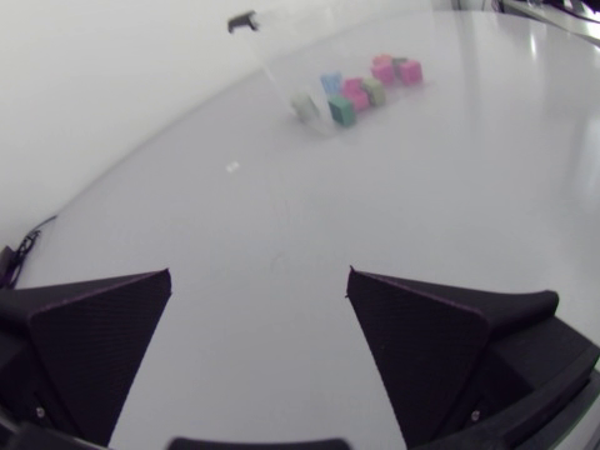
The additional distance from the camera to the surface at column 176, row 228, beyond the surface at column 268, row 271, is 3 inches.
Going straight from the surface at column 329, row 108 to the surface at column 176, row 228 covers 10 inches.
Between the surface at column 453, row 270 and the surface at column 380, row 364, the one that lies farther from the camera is the surface at column 453, row 270.
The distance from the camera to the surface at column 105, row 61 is 18 inches.
